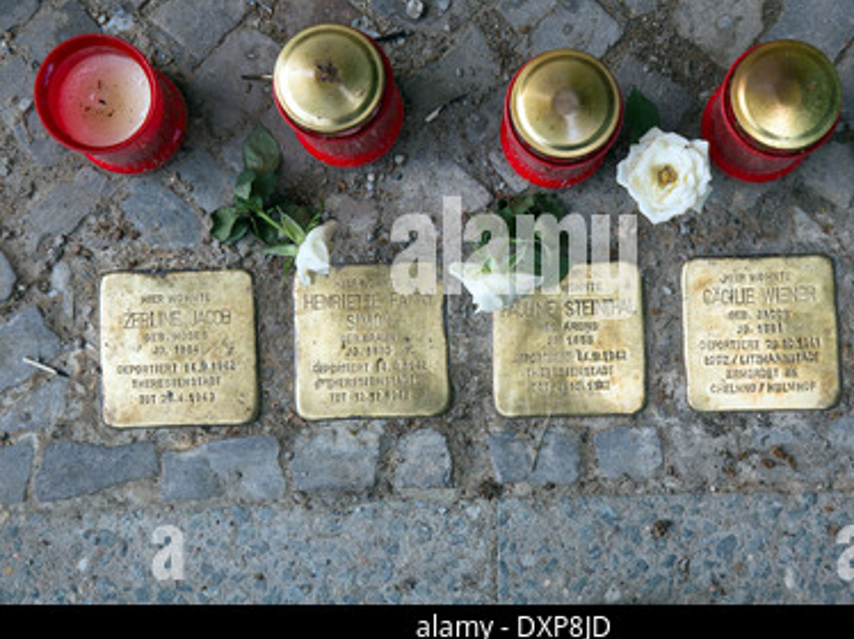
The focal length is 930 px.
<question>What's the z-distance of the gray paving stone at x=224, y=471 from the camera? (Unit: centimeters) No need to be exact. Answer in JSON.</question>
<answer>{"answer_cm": 59}</answer>
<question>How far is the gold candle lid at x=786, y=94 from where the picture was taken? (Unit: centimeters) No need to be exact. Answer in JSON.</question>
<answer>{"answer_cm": 51}</answer>
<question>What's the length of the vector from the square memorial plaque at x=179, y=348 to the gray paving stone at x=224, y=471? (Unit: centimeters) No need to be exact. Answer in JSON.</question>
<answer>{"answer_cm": 8}</answer>
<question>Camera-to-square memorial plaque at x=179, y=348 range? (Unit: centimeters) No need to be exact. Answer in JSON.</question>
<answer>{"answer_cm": 58}</answer>
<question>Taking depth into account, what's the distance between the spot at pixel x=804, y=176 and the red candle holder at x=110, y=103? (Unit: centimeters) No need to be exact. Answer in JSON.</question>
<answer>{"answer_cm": 43}</answer>
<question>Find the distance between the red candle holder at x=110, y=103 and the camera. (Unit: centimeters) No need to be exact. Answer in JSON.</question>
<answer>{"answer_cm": 57}</answer>
